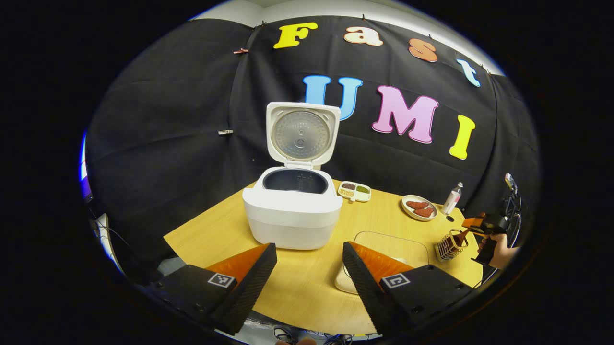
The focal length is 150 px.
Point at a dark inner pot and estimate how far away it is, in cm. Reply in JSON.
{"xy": [290, 178], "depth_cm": 55.5}
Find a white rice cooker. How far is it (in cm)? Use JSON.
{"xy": [293, 201], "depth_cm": 30.7}
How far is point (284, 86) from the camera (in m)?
0.767
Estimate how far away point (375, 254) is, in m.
0.108
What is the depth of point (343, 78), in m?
0.644
